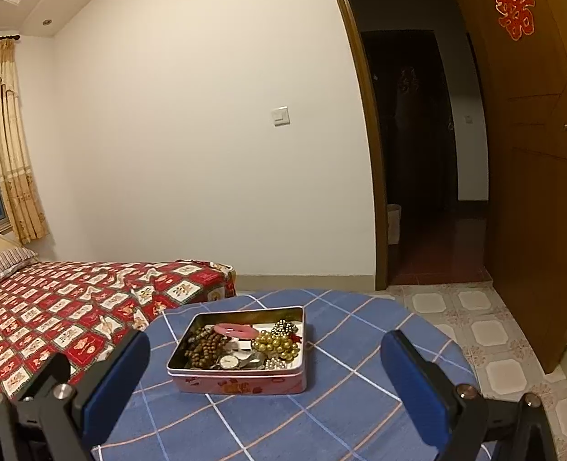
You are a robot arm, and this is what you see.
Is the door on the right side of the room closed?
No, it's open.
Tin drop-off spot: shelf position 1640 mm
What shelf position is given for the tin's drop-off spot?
The shelf position given is 1640 mm.
Find the depth of the pink tin at (241, 381). Answer in a sentence.
Its depth is about 1.1 feet.
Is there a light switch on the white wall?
Yes, there is one.
Check whether the distance from the camera to the round table at (270, 451) exceeds 1.5 feet. True or false?
False
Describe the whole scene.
A tin full of beads and other small items sits on a table with a blue checked cover, with dark gripper fingers on either side. Behind it are a bed with a red patterned cover, a plain white wall and an open brown door leading to a darker area. The floor near the doorway has patterned tiles.
Tell me the distance between the camera and the spot at pixel (224, 124). Tell me briefly.
Looks like 4.9 feet.
